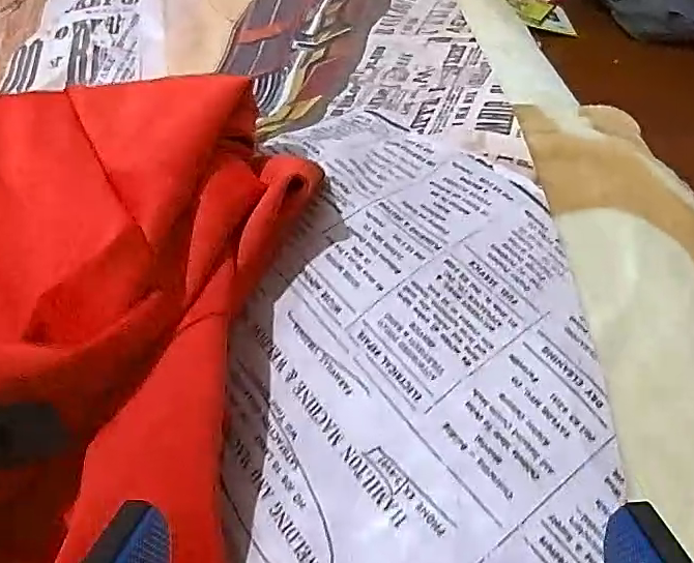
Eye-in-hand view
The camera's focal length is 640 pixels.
Input: is the point at x=238, y=154 nearer to camera compared to the point at x=191, y=55
Answer yes or no.
Output: yes
Input: For this image, is the point at x=645, y=89 less than 0.5 metres away from the camera? Answer yes or no.
Output: no
Input: Need the closer of the point at x=400, y=172 and the point at x=105, y=166 to the camera.
Output: the point at x=105, y=166
